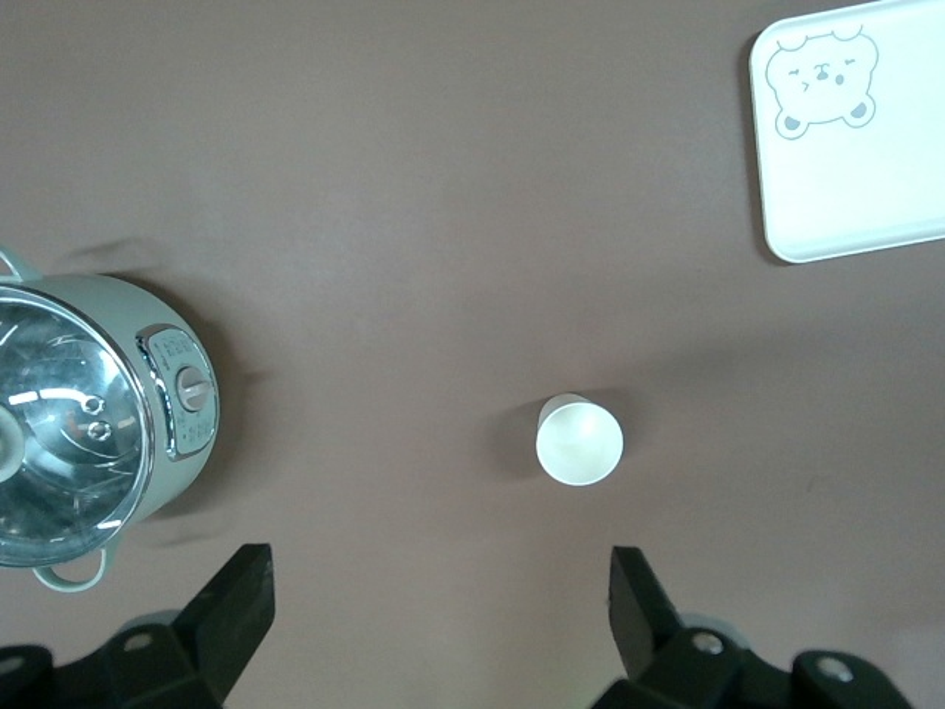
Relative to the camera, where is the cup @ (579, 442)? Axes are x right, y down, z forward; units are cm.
(8.9, 7.1, 49.7)
